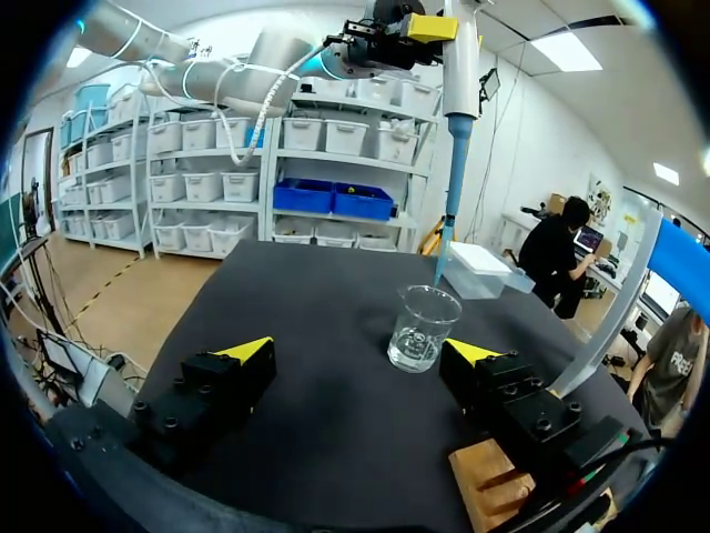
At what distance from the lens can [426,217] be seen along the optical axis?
2.244m

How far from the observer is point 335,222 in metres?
1.944

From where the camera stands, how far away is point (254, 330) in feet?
0.848

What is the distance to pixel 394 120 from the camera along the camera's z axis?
1324 millimetres

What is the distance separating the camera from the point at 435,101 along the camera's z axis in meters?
1.366

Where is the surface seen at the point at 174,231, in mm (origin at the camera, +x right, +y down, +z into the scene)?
(-1547, -240, 1503)

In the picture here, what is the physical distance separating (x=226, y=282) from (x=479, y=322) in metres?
0.416

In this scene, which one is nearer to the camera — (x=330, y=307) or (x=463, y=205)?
(x=330, y=307)

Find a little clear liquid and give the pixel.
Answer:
(415, 334)

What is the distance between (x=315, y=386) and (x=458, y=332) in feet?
0.710

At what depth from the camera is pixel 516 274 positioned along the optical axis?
0.434m

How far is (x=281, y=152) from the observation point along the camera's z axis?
55.77 inches

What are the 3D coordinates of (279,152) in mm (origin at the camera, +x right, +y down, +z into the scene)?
(-549, -733, 1414)

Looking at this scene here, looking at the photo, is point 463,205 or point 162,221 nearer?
point 162,221

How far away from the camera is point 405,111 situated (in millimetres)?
1376

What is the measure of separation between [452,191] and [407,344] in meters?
0.151

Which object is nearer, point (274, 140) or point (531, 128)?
point (274, 140)

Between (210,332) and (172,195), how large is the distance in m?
1.891
